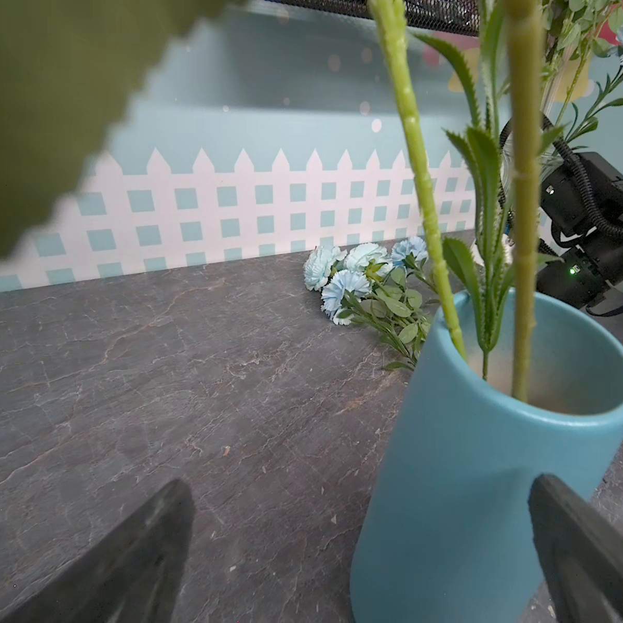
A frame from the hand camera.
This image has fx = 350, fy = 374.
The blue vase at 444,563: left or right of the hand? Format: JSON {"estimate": "right"}
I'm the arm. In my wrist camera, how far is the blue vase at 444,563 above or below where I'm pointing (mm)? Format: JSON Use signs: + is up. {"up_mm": -58}
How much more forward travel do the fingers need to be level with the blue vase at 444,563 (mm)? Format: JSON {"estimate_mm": 15}
